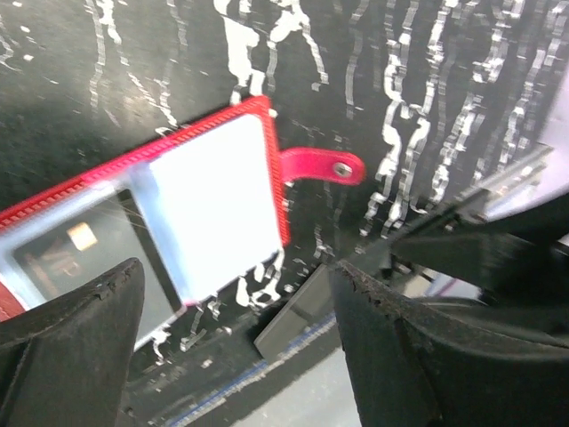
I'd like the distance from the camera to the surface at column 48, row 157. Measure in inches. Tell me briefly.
I'd say 5.7 inches.

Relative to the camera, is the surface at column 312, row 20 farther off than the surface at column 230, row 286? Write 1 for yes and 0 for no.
0

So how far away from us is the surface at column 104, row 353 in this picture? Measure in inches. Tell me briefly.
Its depth is about 3.9 inches.

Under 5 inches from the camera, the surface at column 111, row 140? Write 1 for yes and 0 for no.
0

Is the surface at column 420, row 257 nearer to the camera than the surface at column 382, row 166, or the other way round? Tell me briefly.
The nearer one is the surface at column 420, row 257.

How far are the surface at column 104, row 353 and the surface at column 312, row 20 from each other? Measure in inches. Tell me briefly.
Approximately 7.6 inches.

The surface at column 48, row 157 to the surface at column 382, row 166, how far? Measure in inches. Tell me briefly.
I'd say 9.9 inches.

